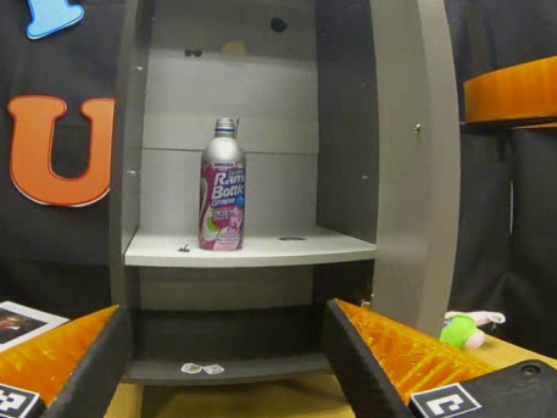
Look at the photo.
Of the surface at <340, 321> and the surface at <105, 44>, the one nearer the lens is the surface at <340, 321>.
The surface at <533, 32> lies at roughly 34 inches from the camera.
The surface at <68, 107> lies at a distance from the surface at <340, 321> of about 34 inches.
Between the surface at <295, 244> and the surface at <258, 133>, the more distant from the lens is the surface at <258, 133>.
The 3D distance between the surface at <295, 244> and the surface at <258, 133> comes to 11 inches.
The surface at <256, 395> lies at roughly 24 inches from the camera.
